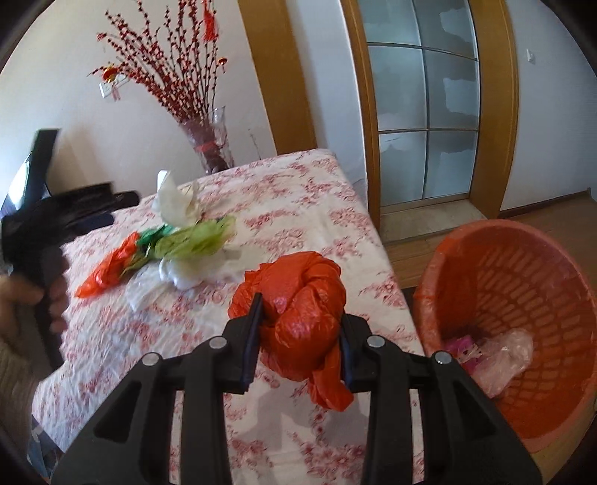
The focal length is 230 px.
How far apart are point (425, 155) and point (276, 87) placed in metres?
0.999

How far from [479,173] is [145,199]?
72.01 inches

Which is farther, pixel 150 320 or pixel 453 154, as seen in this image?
pixel 453 154

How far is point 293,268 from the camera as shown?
107 millimetres

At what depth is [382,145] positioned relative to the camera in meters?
1.146

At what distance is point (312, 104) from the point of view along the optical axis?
743mm

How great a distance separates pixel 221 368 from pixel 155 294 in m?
0.215

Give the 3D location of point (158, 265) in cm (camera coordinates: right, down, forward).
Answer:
(-17.4, 2.6, 25.1)

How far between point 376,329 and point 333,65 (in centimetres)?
86.4

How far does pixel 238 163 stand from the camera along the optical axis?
34.68 inches

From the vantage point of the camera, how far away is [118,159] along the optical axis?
2.560 feet

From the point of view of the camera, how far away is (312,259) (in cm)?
11.1

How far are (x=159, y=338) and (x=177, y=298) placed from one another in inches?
2.02

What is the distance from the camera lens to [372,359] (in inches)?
2.74

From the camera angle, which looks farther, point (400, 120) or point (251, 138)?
point (400, 120)

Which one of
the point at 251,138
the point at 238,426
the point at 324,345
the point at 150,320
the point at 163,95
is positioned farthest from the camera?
the point at 251,138

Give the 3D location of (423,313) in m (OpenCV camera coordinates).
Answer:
(0.105, 0.058, 0.163)

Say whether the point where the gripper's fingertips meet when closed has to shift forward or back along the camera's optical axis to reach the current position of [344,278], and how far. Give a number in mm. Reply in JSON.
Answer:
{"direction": "forward", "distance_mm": 72}

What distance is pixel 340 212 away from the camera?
0.914ft

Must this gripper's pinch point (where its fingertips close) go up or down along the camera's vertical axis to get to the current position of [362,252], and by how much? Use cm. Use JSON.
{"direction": "up", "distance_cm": 2.8}

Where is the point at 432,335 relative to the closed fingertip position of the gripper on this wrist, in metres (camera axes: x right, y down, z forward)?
(0.104, 0.034, 0.017)

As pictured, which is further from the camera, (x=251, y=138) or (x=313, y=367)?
(x=251, y=138)

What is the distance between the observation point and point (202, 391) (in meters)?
0.051

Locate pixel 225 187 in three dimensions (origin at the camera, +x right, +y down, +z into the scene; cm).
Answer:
(-13.2, -10.5, 40.5)

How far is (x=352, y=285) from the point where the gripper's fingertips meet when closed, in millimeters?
80

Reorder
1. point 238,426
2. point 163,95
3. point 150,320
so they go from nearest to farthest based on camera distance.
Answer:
1. point 238,426
2. point 150,320
3. point 163,95

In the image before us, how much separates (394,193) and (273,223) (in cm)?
129.8
